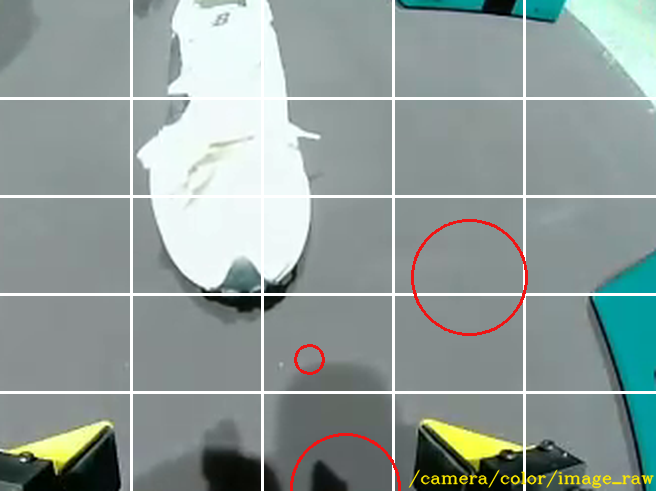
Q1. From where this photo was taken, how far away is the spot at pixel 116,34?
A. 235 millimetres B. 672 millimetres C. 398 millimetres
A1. C.

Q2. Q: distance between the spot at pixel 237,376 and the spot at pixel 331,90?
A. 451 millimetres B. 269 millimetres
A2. B.

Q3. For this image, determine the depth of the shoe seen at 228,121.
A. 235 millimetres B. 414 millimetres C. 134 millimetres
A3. A.

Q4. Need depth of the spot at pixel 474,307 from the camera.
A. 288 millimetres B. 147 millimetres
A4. A.

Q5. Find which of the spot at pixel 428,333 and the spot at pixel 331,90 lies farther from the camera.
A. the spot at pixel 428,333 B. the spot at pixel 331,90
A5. B.

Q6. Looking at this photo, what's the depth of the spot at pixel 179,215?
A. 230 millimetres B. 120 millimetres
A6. A.

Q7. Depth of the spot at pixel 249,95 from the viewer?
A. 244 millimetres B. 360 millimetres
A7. A.

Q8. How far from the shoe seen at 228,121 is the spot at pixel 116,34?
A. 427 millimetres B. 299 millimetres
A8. B.

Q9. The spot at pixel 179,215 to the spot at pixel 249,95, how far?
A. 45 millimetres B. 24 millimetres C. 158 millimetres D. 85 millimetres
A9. D.

